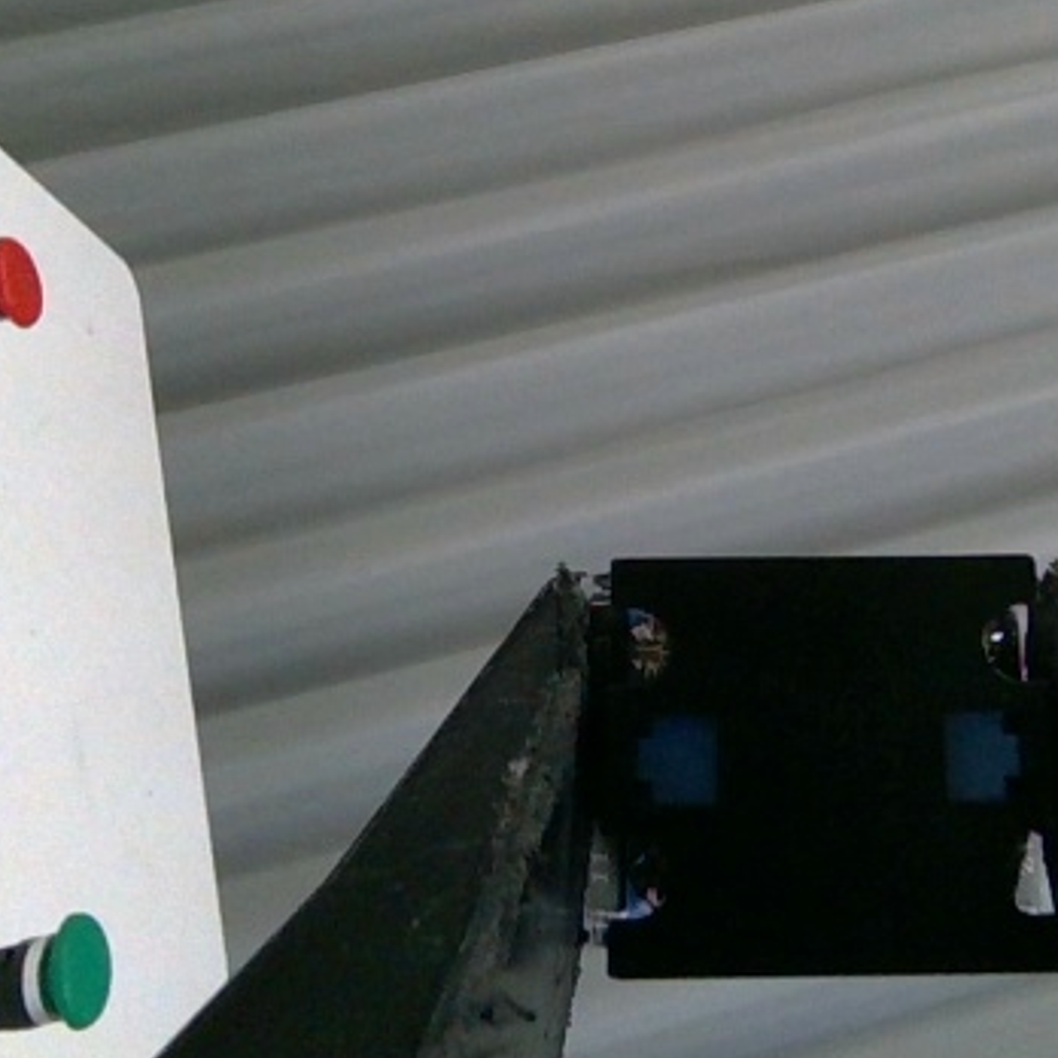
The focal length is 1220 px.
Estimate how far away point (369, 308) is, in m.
1.122
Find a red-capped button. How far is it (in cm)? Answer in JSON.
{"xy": [7, 275], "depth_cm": 45.4}
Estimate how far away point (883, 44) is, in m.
1.211
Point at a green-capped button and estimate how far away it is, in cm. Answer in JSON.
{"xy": [74, 974], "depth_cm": 40.7}
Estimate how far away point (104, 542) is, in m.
0.721
